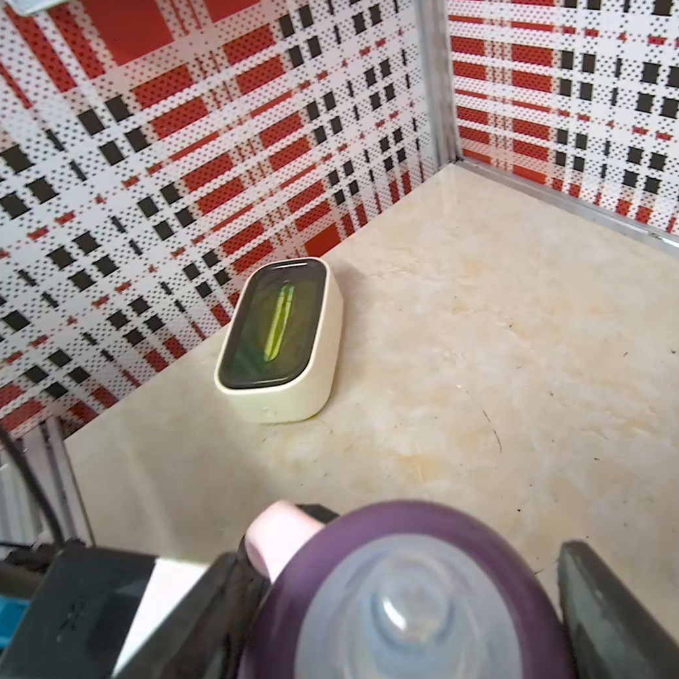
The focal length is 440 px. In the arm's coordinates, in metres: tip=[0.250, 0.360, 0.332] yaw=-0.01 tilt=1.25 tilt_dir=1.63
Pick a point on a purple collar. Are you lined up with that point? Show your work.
Purple collar: at (282, 603)
Going straight down, the gripper lands at: (400, 587)
Offset right in the picture ≈ -0.018 m
Offset up in the picture ≈ -0.008 m
Picture right, in the arm's axes = (cos(yaw), sin(yaw)) = (cos(-0.01), sin(-0.01)) = (1.000, -0.010)
Picture up, in the arm's axes = (-sin(yaw), cos(yaw)) = (0.010, 1.000)
Move = offset right × picture right + offset up × picture up = -0.018 × (1.000, -0.010) + (-0.008) × (0.010, 1.000) = (-0.018, -0.008) m
Goal = tip + move = (0.250, 0.360) + (-0.018, -0.008) = (0.232, 0.352) m
Length of the move = √((-0.018)² + (-0.008)²) = 0.01970 m
Lined up (within 0.02 m)? 0.01970 < 0.02, so yes
